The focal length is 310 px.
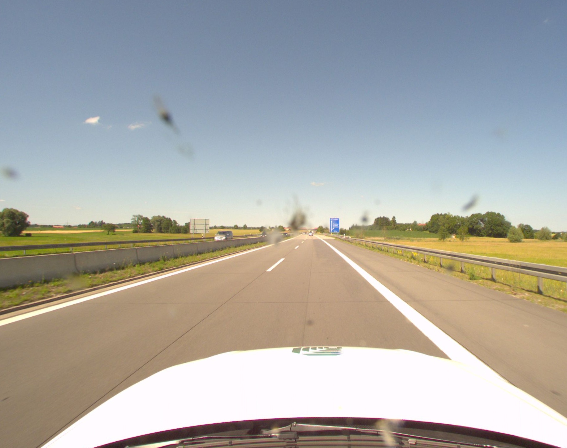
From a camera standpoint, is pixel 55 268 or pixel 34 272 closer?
pixel 34 272

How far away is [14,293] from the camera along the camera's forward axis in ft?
25.9

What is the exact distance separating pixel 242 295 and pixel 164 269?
7.48 m

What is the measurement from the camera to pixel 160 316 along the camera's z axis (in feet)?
19.6

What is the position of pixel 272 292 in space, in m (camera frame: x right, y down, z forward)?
(-0.26, 1.74, 7.90)

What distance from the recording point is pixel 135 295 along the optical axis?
8138 millimetres

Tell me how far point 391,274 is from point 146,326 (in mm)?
7888

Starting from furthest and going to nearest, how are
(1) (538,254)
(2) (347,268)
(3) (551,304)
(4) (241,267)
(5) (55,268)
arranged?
(1) (538,254)
(4) (241,267)
(2) (347,268)
(5) (55,268)
(3) (551,304)

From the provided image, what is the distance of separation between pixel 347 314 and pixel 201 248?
57.9ft

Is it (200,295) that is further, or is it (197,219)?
(197,219)

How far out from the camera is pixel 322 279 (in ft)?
32.9

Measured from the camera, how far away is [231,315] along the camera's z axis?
5796 mm

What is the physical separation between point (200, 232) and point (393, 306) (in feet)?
191

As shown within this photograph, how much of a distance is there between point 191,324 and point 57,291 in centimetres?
542

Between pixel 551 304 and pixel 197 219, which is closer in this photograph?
pixel 551 304

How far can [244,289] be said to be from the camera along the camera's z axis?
842 cm

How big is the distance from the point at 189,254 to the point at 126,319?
45.5ft

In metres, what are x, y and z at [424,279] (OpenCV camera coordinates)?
(4.43, 1.72, 9.24)

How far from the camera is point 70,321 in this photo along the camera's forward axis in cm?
591

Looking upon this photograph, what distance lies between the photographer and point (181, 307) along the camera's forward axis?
660cm

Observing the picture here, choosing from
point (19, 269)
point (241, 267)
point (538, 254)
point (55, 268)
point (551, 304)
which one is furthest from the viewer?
point (538, 254)

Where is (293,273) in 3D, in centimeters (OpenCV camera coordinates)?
(41, 183, 1132)

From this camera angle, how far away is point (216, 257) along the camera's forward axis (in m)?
20.9
